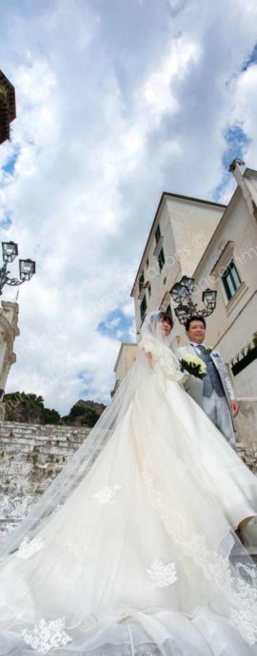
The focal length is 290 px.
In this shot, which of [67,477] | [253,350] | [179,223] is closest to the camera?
[67,477]

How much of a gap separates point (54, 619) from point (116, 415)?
1672mm

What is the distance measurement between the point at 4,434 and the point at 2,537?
254 centimetres

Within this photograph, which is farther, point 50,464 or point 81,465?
point 50,464

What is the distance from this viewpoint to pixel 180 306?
25.6ft

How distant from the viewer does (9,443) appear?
3859 millimetres

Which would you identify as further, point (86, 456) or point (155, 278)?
point (155, 278)

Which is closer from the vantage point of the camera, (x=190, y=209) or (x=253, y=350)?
(x=253, y=350)

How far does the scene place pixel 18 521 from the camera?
8.18 ft

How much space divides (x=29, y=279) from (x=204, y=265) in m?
8.70

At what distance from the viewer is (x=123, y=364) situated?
21.8 meters

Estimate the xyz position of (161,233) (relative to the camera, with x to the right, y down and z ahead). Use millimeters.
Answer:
(2108, -6080, 18438)

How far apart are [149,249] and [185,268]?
6318 mm

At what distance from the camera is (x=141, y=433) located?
2.29 metres

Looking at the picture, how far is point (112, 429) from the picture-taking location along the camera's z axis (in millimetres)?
2799

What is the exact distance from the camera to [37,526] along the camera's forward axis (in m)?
1.94

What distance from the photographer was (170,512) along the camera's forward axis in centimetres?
171

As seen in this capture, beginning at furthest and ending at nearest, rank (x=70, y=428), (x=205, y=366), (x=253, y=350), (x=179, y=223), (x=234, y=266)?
(x=179, y=223) > (x=234, y=266) > (x=253, y=350) > (x=70, y=428) > (x=205, y=366)

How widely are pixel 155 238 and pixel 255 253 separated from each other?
10.6 m

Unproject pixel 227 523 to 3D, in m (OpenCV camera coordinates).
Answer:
(0.55, 1.08, 1.58)

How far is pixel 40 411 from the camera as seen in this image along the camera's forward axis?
28.7 metres

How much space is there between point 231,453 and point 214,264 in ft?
36.4

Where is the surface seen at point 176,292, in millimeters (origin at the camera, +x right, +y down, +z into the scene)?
(1370, -1018, 8188)
